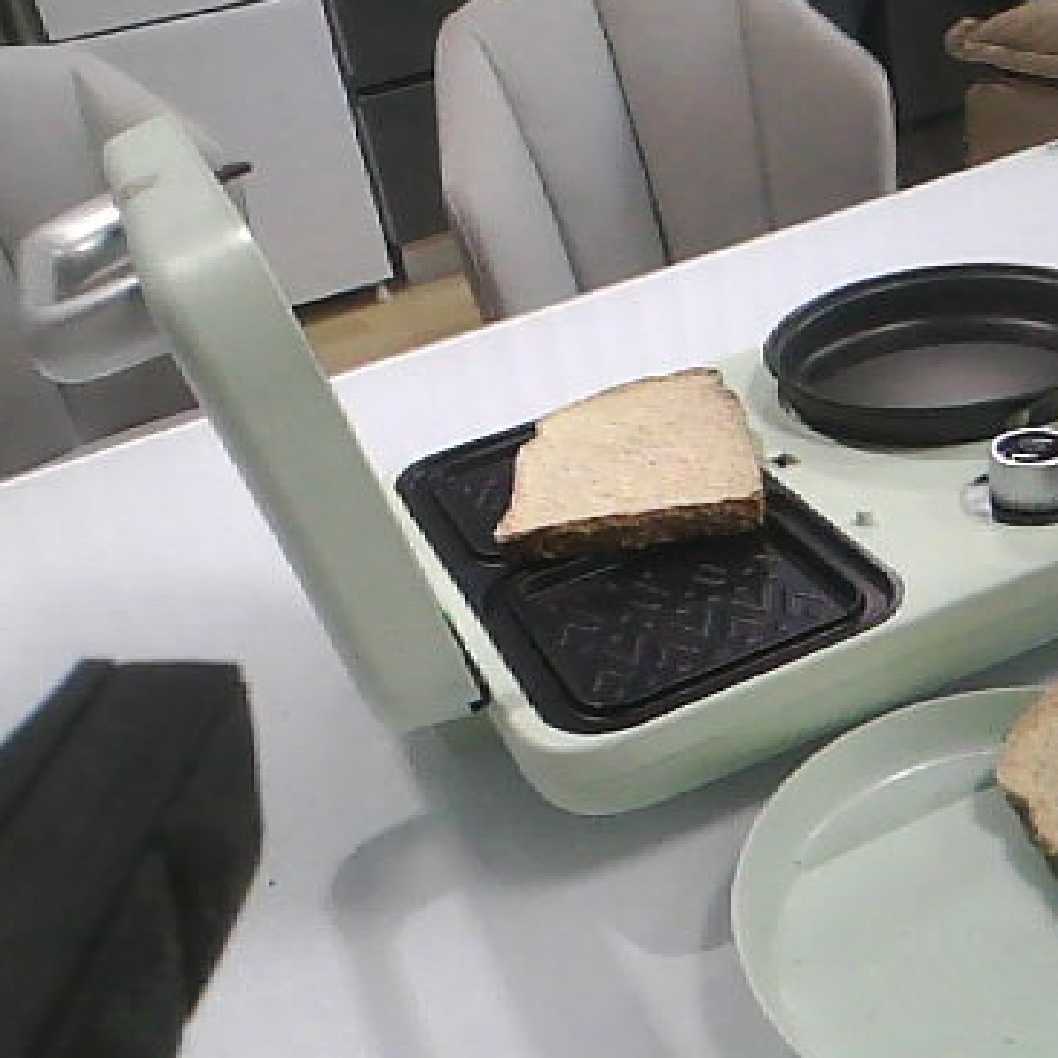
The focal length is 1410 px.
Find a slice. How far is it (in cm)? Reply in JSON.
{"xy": [646, 463], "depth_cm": 58.6}
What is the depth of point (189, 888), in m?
0.093
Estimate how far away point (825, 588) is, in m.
0.509
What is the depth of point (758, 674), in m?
0.467
